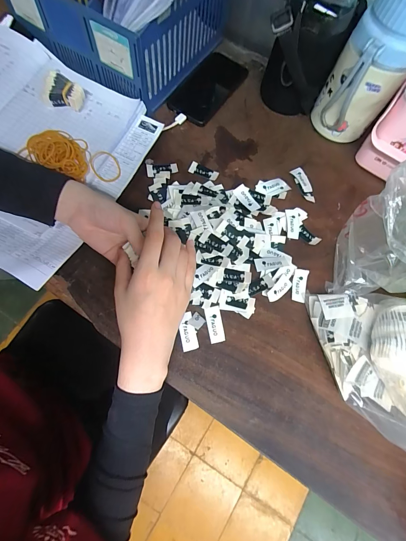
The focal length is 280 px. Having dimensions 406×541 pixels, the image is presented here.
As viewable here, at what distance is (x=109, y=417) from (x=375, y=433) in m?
0.31

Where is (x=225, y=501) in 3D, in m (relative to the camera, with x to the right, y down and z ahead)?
(0.072, 0.743, 0.891)

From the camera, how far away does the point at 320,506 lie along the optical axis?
89.5cm

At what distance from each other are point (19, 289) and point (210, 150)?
97.6 centimetres

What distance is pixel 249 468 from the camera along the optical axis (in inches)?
36.14

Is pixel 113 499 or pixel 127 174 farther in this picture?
pixel 127 174

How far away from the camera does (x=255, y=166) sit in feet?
1.47

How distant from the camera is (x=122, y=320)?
11.34 inches

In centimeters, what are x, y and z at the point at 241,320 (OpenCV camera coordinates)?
(5.1, 6.6, 36.8)

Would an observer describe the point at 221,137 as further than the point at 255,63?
No

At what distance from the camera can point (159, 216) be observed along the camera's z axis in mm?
296

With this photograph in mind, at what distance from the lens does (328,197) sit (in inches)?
17.43

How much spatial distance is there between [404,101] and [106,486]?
22.80 inches

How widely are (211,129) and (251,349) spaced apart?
1.158 ft

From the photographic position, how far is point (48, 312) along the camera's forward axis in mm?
679

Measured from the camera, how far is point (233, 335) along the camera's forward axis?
1.179 feet

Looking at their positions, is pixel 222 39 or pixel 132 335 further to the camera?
pixel 222 39

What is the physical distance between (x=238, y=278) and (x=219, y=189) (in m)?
0.14

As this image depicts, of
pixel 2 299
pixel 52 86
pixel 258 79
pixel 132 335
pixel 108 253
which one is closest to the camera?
pixel 132 335

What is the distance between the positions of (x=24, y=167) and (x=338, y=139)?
18.73 inches

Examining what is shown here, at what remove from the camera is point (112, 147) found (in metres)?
0.39

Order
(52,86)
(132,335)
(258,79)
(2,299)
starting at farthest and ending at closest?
(2,299) → (258,79) → (52,86) → (132,335)

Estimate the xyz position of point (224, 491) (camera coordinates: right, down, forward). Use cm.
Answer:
(7.1, 71.6, 89.9)
